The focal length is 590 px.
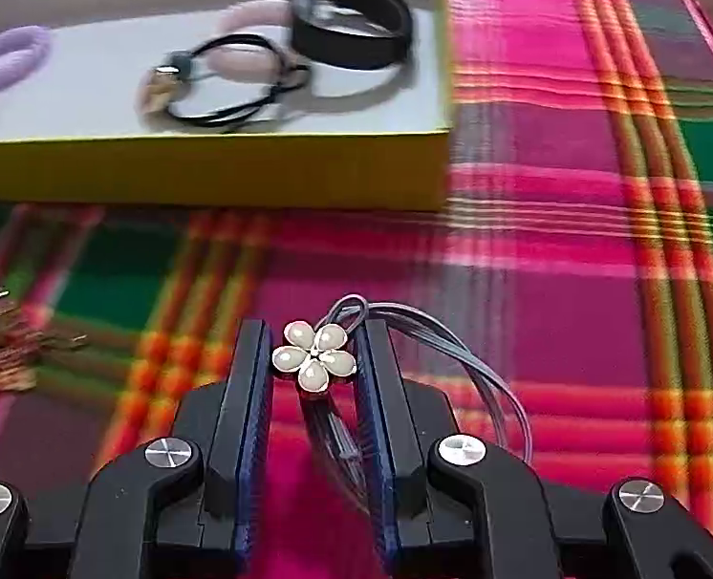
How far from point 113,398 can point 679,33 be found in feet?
0.92

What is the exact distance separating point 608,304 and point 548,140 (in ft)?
0.22

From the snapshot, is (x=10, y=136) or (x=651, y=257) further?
(x=10, y=136)

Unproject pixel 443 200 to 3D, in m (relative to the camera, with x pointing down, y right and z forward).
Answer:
(-0.027, 0.027, 0.179)

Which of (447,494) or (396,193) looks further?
(396,193)

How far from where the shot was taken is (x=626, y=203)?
17.9cm

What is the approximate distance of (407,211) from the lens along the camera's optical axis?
7.26 inches

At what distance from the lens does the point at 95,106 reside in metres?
0.22

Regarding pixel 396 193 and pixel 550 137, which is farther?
pixel 550 137

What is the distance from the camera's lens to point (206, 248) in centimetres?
18.1

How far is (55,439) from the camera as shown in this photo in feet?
0.48

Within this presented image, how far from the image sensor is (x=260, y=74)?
22.2cm

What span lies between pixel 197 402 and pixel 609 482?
0.10 metres

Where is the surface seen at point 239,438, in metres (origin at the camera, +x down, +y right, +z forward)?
(0.023, -0.017, 0.087)

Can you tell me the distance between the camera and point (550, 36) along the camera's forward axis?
23.4 cm

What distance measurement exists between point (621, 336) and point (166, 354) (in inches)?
5.04

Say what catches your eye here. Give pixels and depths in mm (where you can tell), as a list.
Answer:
- pearl flower (313,357): 119 mm
- black hair tie (226,94)
- plaid blanket (597,219): 176 mm
- yellow box (140,171): 175 mm
- black band (354,17)
- purple scrunchie (10,55): 257 mm

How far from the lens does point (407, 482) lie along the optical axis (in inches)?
3.16
